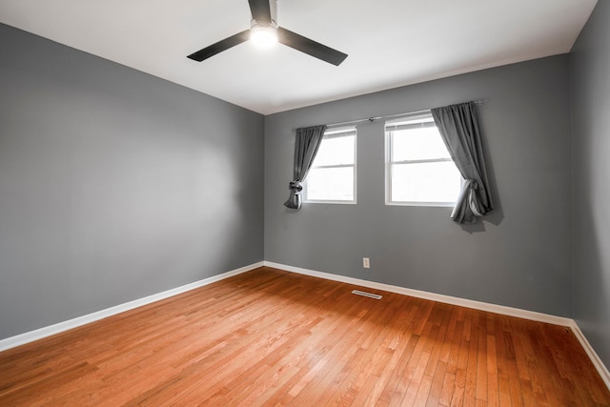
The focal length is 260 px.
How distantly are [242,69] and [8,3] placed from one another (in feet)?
5.84

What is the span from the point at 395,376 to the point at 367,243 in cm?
188

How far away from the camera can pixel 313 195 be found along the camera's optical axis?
420 centimetres

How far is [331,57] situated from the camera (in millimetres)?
2072

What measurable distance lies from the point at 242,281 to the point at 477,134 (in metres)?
3.48

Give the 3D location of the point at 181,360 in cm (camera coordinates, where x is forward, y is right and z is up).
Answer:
(199, -94, -119)

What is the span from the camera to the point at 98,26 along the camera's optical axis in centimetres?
218

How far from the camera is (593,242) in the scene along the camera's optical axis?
202 centimetres

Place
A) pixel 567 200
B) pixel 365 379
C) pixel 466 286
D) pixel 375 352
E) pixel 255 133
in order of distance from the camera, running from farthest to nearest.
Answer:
pixel 255 133 > pixel 466 286 > pixel 567 200 > pixel 375 352 > pixel 365 379

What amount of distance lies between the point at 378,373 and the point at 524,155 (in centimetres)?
253

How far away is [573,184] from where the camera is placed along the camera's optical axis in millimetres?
2438

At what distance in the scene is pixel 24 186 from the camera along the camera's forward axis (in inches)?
87.9

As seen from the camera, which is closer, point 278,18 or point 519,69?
point 278,18

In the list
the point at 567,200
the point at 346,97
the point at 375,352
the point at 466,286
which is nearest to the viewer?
the point at 375,352

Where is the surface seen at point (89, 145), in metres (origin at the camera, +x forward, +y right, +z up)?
(2.59, -2.14, 0.58)

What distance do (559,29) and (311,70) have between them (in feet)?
7.14

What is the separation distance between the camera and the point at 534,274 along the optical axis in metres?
2.61

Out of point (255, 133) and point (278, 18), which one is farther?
point (255, 133)

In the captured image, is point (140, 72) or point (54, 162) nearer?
point (54, 162)

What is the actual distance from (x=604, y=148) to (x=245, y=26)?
2.81 meters

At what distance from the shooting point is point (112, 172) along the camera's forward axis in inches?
108

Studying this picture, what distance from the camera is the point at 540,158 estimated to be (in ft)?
8.48

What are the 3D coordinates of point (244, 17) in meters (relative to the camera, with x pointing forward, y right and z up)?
(2.05, -0.48, 1.46)
